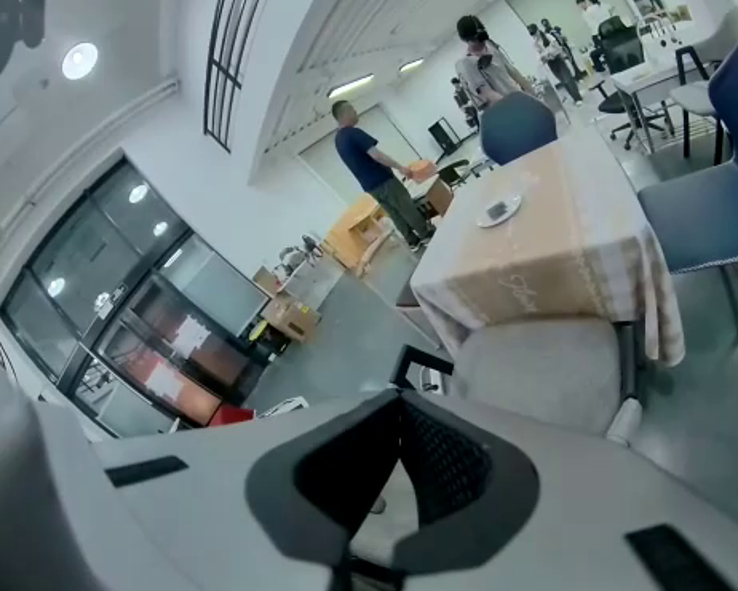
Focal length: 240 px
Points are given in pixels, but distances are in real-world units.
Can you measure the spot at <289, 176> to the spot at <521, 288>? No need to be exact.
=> 472 centimeters
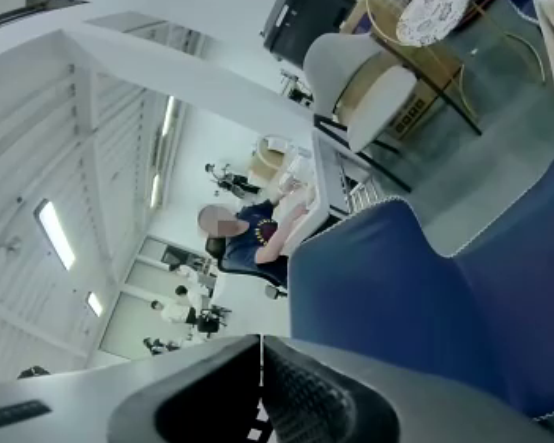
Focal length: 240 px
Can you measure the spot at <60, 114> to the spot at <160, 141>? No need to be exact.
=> 245 centimeters
